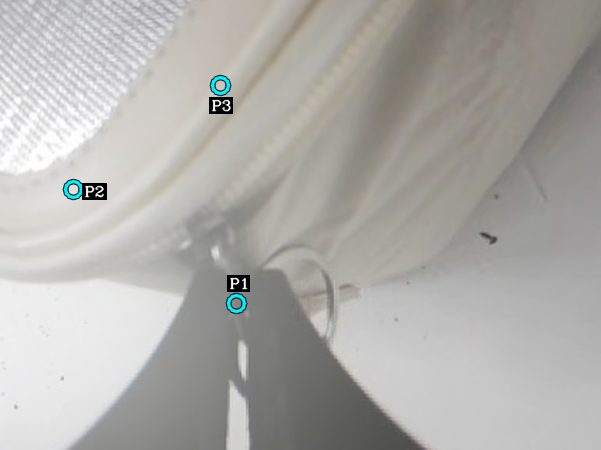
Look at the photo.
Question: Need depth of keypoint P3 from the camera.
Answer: Approximately 96 mm.

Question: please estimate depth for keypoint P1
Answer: Approximately 108 mm.

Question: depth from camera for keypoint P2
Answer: Approximately 107 mm.

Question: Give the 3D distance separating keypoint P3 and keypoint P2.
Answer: Approximately 30 mm.

